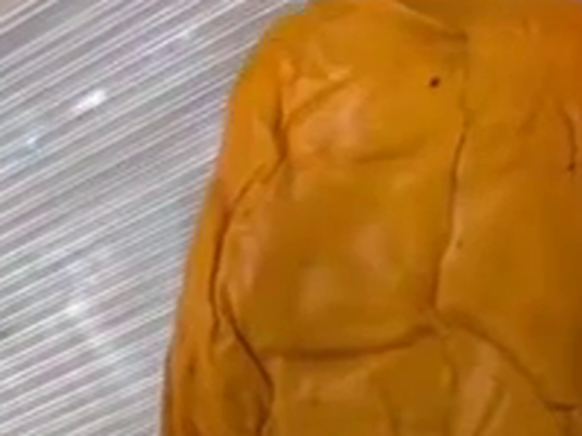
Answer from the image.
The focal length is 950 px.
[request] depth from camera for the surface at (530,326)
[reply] 7.7 cm
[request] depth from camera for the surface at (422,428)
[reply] 7.5 cm
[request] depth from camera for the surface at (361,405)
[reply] 7.6 cm
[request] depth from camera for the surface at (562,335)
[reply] 7.8 cm
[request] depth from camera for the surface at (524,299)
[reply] 7.7 cm
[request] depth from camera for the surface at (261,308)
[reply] 7.9 cm
